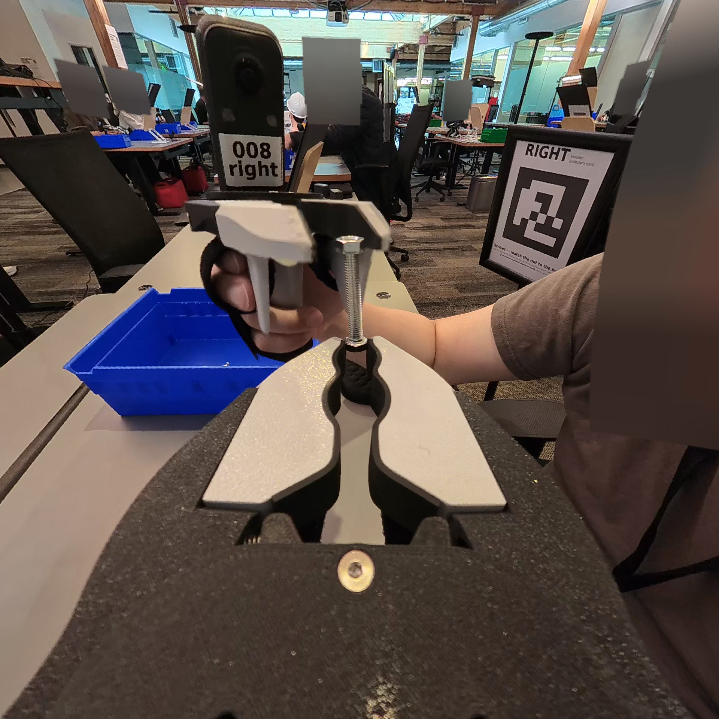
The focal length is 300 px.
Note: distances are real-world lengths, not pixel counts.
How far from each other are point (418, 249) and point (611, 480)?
113.70 inches

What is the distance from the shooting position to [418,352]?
15.69 inches

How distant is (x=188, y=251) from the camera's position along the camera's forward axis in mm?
1003

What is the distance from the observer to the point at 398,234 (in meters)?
3.261

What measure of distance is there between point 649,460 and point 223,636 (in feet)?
1.183

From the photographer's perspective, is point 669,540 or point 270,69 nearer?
point 270,69

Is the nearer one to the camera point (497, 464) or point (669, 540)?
point (497, 464)

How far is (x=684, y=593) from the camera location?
240 mm

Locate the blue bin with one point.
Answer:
(128, 361)

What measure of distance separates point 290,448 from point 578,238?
740 millimetres

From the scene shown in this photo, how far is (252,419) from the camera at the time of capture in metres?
0.083

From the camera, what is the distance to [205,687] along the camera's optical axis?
0.038 m

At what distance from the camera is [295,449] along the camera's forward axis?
2.94 inches

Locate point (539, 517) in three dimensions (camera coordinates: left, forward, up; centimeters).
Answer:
(-3.7, 6.2, -3.2)

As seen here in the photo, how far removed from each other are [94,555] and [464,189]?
19.114ft

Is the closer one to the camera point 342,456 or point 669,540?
point 669,540

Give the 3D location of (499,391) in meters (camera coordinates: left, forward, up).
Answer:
(-0.677, 1.461, -0.157)

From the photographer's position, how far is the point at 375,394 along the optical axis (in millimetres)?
104
